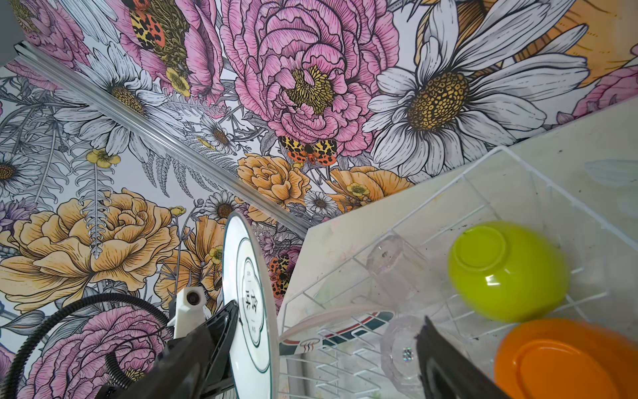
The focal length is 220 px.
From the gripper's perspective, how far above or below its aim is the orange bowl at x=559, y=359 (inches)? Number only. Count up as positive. -3.1
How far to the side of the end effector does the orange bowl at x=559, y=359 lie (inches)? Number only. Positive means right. +7.3
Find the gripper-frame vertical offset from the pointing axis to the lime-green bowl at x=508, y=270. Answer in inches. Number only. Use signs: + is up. -2.4
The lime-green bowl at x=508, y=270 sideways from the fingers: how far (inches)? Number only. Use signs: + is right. +7.7
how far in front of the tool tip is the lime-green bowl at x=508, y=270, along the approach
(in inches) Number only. 4.3
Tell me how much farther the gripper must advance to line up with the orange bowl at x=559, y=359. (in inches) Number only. 1.5
